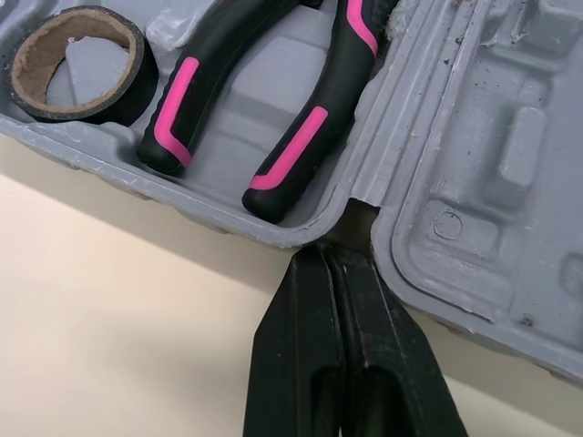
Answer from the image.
Checking: how far is the spot at column 242, row 61 from my camera right now? Reply in plain English. Along the camera's viewing axis, the spot at column 242, row 61 is 113mm out.
Checking: how far is the spot at column 490, row 83 from my camera right now? Reply in plain English. Along the camera's viewing axis, the spot at column 490, row 83 is 107mm out.
Checking: how far is the spot at column 250, row 23 from my camera right now? Reply in plain English. Along the camera's viewing axis, the spot at column 250, row 23 is 108mm out.
